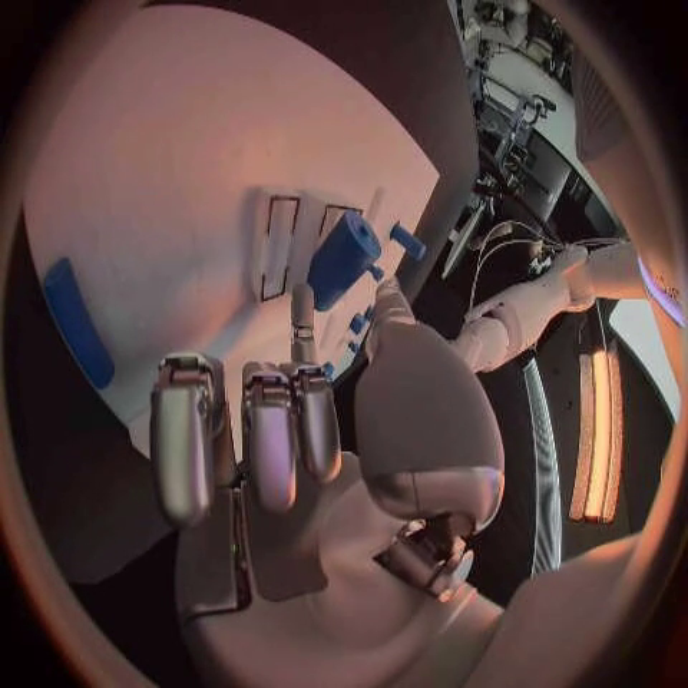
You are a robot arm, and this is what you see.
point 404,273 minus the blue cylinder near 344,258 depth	0.274 metres
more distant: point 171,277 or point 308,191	point 308,191
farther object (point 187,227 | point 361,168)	point 361,168
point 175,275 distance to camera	0.073 metres
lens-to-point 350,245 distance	0.108 metres
